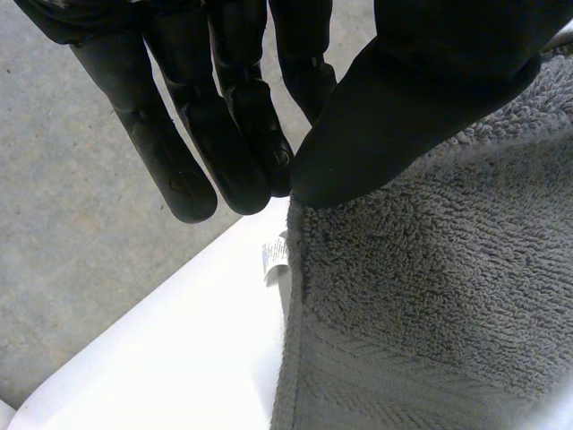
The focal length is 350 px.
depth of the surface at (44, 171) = 51 centimetres
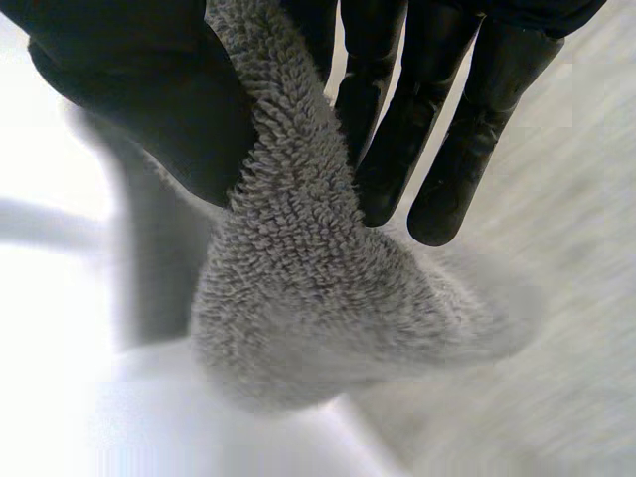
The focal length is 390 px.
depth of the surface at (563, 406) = 48 centimetres
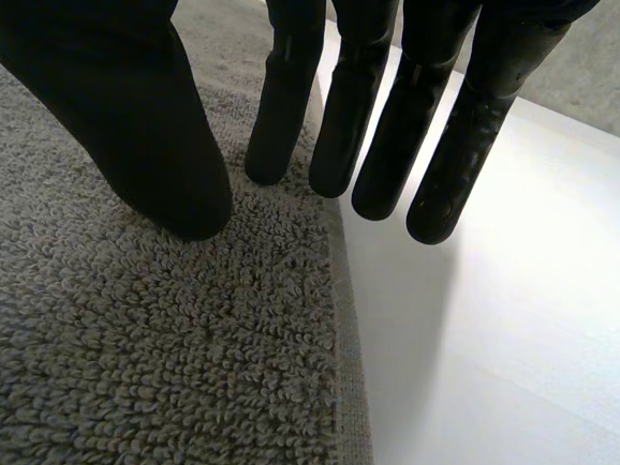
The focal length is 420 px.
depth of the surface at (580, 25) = 51 centimetres
